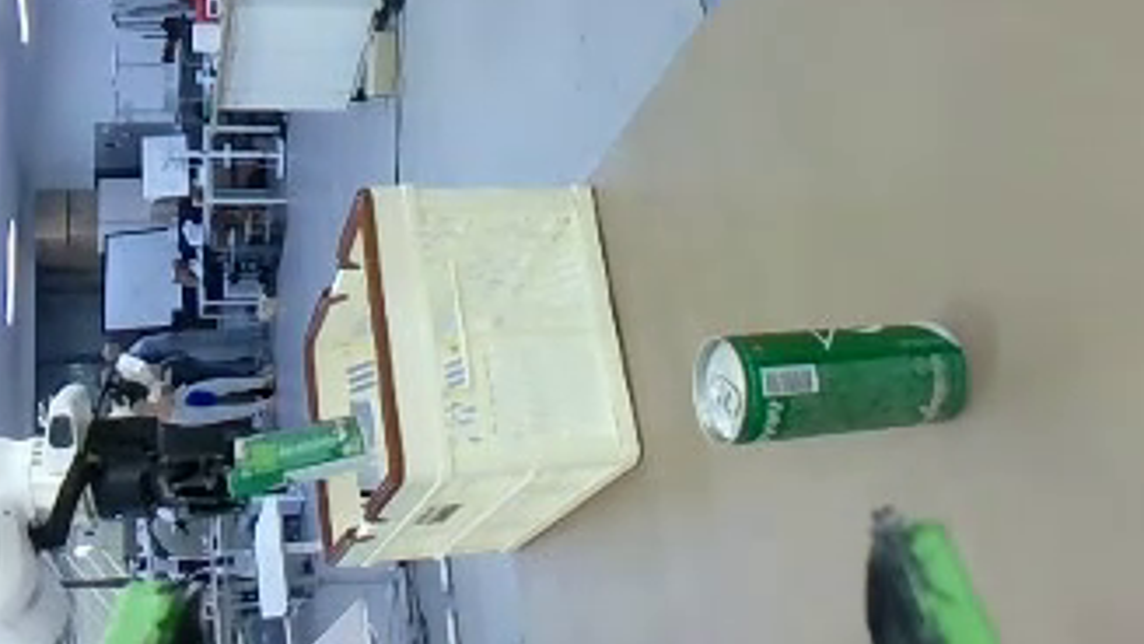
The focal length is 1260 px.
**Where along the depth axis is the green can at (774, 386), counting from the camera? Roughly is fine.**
roughly 57 centimeters

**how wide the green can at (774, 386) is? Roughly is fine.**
roughly 5 centimeters

